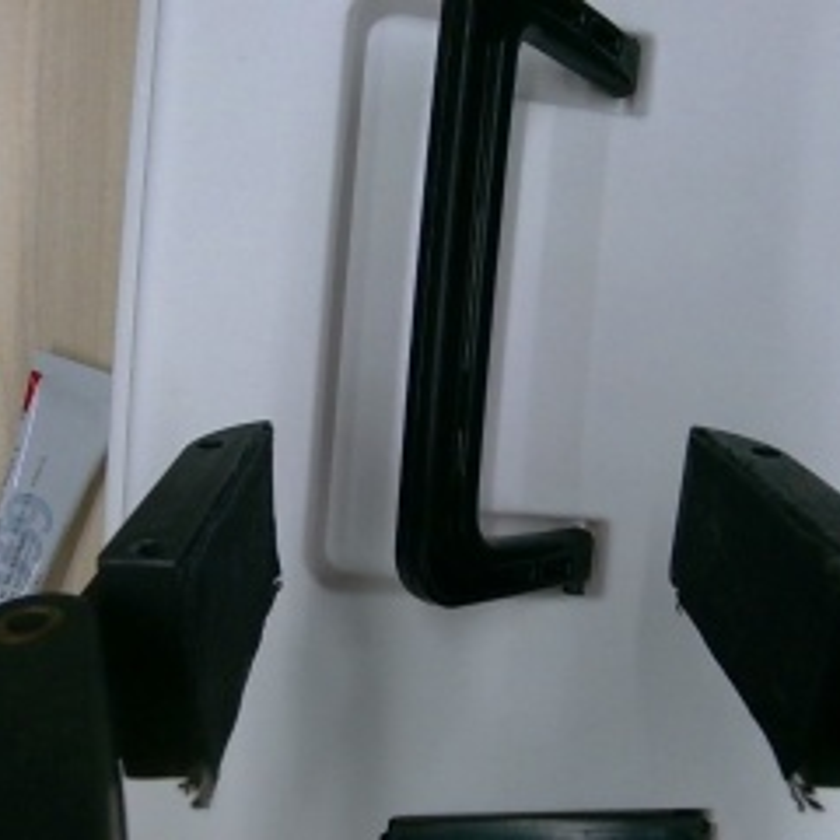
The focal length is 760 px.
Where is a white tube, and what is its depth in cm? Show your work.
Position in the image: (61, 449)
Opposite edges: (6, 485), (77, 504)
Size in the image = √((77 - 6)² + (504 - 485)²) = 73 px
Actual size ≈ 2.3 cm
Distance from the camera = focal length · actual size / size in the image = 760 · 2.3 / 73 = 23.9 cm
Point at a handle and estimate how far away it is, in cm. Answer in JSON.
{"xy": [460, 568], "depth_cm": 12.4}
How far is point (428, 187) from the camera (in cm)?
12.1
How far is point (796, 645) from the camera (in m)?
0.075
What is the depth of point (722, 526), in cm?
9.1
